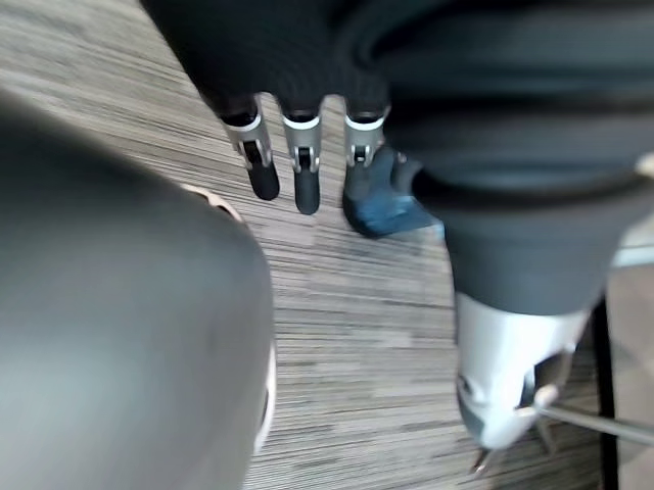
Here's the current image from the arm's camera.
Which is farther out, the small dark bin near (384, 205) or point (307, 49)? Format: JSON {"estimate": "small dark bin near (384, 205)"}
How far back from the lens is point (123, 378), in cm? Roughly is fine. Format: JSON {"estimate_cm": 7}
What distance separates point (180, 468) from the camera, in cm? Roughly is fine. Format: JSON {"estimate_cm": 8}
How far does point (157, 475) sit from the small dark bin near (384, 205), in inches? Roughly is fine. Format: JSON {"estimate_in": 21}
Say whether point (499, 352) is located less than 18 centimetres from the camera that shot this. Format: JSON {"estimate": true}
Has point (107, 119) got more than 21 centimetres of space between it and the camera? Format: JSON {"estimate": true}
